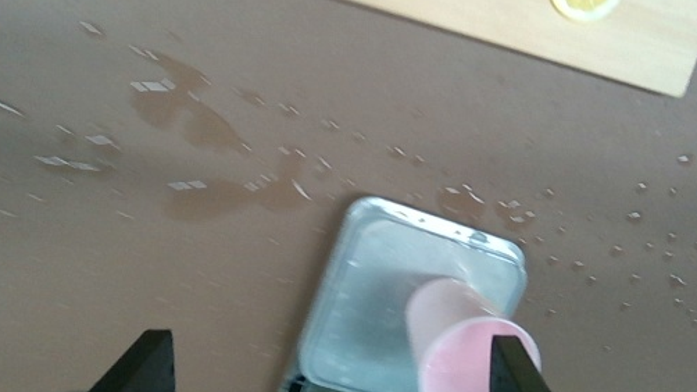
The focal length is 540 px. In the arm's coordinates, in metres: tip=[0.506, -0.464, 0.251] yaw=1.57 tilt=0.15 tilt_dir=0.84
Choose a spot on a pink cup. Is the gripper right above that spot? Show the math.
Pink cup: pixel (453, 324)
Where the gripper would land: (315, 179)
Offset right in the picture ~ 0.080 m
Offset up in the picture ~ -0.070 m
Picture right, in the arm's axes = (cos(yaw), sin(yaw)) = (cos(1.57), sin(1.57)) = (0.001, 1.000)
Picture up, in the arm's axes = (-sin(yaw), cos(yaw)) = (-1.000, 0.001)
Move = offset right * picture right + offset up * picture up = 0.080 * (0.001, 1.000) + (-0.070) * (-1.000, 0.001) = (0.070, 0.080) m
New position = tip + move = (0.506, -0.464) + (0.070, 0.080) = (0.576, -0.384) m
Length of the move = sqrt(0.070**2 + 0.080**2) = 0.106 m
Lined up (within 0.02 m)? 0.106 >= 0.02, so no
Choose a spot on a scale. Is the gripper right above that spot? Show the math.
Scale: pixel (351, 376)
Where the gripper would land: (315, 179)
Offset right in the picture ~ 0.022 m
Offset up in the picture ~ -0.149 m
Picture right, in the arm's axes = (cos(yaw), sin(yaw)) = (cos(1.57), sin(1.57)) = (0.001, 1.000)
Picture up, in the arm's axes = (-sin(yaw), cos(yaw)) = (-1.000, 0.001)
Move = offset right * picture right + offset up * picture up = 0.022 * (0.001, 1.000) + (-0.149) * (-1.000, 0.001) = (0.149, 0.022) m
New position = tip + move = (0.506, -0.464) + (0.149, 0.022) = (0.655, -0.442) m
Length of the move = sqrt(0.149**2 + 0.022**2) = 0.151 m
Lined up (within 0.02 m)? 0.151 >= 0.02, so no
